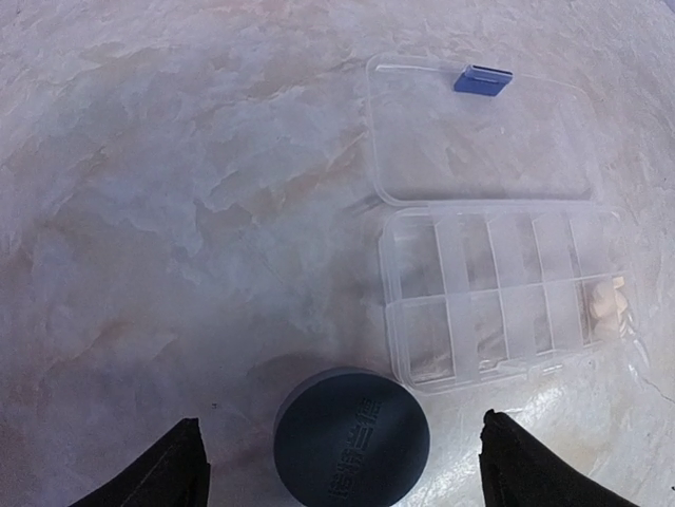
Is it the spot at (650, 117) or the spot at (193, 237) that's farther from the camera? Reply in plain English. The spot at (650, 117) is further.
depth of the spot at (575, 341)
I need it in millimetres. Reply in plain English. About 145 mm.
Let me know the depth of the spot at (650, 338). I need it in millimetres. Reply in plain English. Maybe 152 mm.
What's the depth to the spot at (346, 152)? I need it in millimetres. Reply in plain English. About 152 mm from the camera.
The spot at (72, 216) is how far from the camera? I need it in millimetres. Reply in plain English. 130 mm or so.
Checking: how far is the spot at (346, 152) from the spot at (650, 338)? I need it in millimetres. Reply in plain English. They're about 192 mm apart.
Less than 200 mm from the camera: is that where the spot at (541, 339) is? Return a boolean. True
